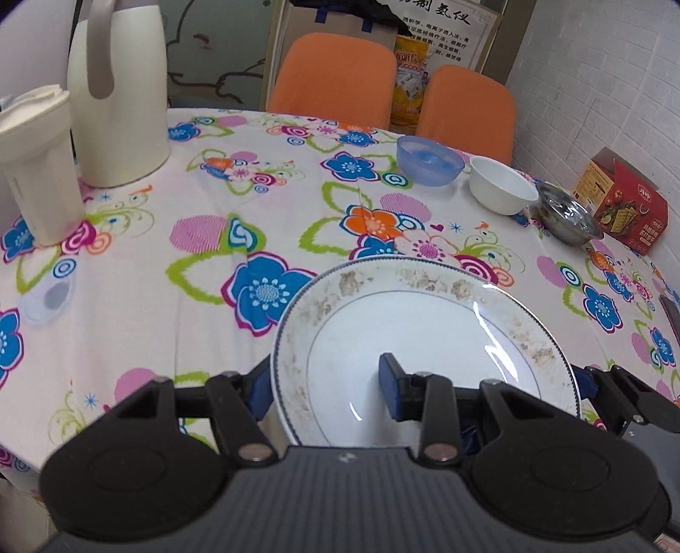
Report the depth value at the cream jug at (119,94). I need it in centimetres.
The cream jug at (119,94) sits about 21.4 centimetres away.
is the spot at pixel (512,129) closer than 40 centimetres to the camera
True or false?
false
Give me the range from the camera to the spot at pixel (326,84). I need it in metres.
About 0.813 metres.
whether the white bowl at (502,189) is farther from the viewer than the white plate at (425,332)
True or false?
true
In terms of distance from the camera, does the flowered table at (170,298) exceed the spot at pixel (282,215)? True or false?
false
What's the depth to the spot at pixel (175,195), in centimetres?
About 29.5 centimetres from the camera.
